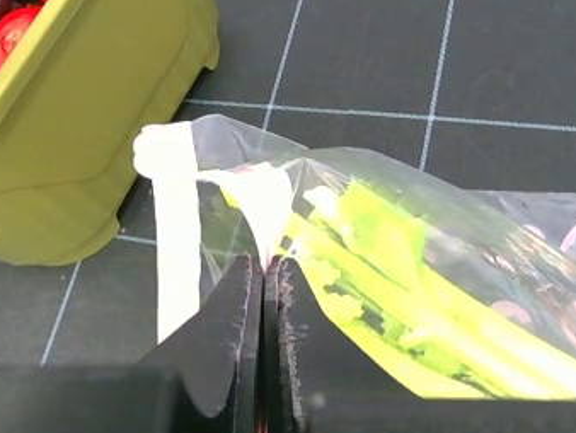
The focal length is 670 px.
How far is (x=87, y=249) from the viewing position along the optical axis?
43.8 centimetres

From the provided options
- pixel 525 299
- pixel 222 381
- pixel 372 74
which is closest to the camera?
pixel 222 381

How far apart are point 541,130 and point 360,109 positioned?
4.41 inches

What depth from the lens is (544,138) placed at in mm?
398

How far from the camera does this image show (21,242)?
38.8 cm

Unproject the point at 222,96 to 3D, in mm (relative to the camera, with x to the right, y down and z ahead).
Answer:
(-46, -85, 469)

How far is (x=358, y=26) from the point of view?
18.25 inches

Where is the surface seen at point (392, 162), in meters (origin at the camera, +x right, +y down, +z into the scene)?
(0.063, -0.033, 0.405)

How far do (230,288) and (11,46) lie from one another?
34.6 centimetres

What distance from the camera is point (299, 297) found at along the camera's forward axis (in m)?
0.12

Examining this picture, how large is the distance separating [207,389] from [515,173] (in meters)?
0.35

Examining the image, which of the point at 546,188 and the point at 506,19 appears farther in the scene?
the point at 506,19

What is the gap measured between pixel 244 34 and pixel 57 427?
1.559ft

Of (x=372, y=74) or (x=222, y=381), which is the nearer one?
(x=222, y=381)

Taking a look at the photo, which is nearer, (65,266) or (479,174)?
(479,174)

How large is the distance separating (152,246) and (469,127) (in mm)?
215

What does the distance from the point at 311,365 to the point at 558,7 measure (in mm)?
414

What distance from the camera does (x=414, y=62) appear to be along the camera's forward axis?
0.44m

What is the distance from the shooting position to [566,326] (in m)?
0.31

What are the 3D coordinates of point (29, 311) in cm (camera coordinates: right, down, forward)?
(-17.1, 6.2, 43.9)

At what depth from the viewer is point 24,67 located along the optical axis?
29.7 cm

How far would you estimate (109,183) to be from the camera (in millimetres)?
417

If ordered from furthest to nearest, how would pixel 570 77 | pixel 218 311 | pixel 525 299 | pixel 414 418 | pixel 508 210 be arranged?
pixel 570 77 > pixel 508 210 > pixel 525 299 > pixel 218 311 > pixel 414 418
